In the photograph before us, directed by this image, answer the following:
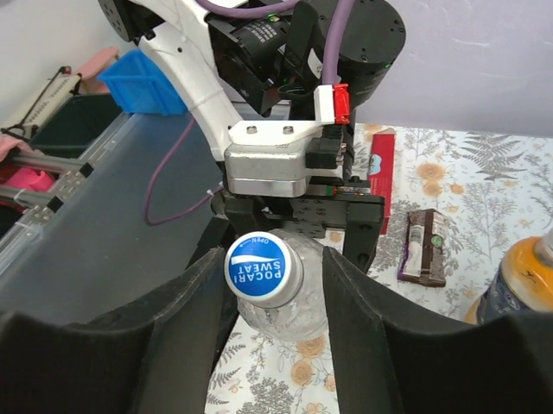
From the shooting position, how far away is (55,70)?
207.8cm

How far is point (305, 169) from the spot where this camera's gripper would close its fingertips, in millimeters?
47

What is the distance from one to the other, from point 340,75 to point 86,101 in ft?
4.17

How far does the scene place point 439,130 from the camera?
2.163ft

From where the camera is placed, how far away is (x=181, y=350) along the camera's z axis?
0.263 feet

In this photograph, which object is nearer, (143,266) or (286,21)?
(286,21)

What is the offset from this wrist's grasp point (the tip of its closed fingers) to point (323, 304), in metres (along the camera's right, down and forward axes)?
(0.026, 0.031, 0.030)

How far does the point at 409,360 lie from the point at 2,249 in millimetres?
878

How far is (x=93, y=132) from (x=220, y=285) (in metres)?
1.37

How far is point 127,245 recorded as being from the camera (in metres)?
0.64

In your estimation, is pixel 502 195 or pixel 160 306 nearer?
pixel 160 306

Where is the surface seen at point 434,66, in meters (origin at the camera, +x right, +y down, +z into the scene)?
(0.291, -0.266, 0.621)

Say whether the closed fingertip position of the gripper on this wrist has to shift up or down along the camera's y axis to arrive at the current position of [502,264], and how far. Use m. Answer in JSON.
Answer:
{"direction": "down", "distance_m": 0.030}

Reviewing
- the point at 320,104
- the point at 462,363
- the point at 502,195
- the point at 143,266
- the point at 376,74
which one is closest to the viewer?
the point at 462,363

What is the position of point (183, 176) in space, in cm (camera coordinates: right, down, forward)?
(-20.0, -7.4, 73.0)

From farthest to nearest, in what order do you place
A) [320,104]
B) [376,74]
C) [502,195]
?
1. [502,195]
2. [376,74]
3. [320,104]

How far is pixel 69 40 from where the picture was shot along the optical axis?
6.952ft

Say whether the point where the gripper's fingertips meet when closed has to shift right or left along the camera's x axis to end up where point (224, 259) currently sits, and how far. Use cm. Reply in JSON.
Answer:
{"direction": "left", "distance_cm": 2.0}

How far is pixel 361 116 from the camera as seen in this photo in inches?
29.90

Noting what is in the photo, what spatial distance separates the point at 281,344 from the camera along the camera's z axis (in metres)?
0.47

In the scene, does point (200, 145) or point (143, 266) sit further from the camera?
point (200, 145)

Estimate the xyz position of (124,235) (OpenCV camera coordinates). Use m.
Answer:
(-0.296, 0.047, 0.658)

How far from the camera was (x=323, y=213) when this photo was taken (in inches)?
9.22

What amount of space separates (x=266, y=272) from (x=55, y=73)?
8.310 feet

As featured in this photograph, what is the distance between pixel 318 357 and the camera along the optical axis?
445 mm

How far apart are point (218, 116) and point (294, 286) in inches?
15.02

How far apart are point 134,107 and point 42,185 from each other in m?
0.31
